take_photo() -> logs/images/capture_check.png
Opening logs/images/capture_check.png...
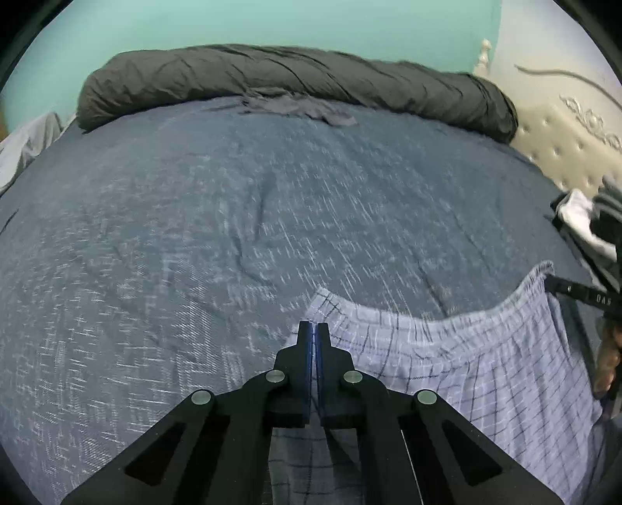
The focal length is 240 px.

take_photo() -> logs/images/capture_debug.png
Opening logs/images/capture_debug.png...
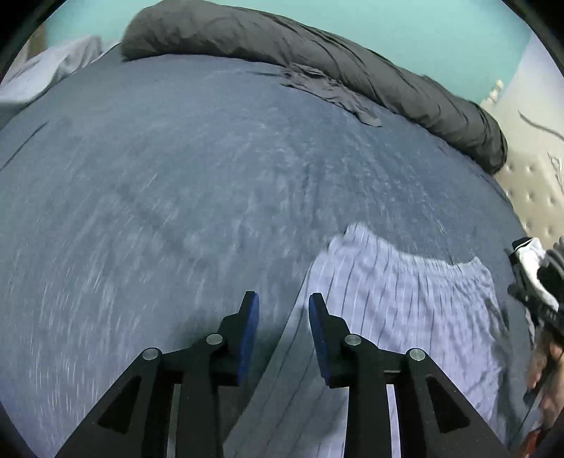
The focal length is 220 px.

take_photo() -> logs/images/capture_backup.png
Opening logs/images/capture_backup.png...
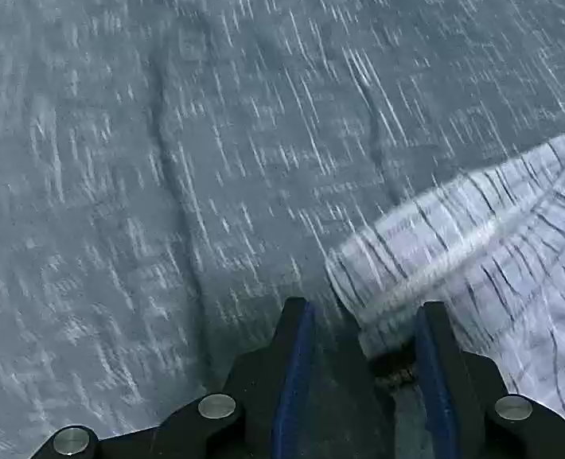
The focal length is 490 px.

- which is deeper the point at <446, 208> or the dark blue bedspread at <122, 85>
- The dark blue bedspread at <122, 85>.
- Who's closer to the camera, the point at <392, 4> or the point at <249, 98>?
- The point at <249, 98>.
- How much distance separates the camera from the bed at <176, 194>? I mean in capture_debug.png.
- 185 millimetres.
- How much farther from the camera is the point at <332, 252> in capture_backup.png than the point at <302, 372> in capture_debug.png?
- 34 millimetres.
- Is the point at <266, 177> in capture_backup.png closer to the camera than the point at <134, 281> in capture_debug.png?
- No.
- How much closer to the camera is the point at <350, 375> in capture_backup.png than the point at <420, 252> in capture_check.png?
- 51 millimetres.
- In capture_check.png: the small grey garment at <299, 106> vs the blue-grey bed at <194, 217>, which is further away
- The small grey garment.
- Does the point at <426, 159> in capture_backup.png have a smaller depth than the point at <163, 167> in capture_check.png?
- Yes.
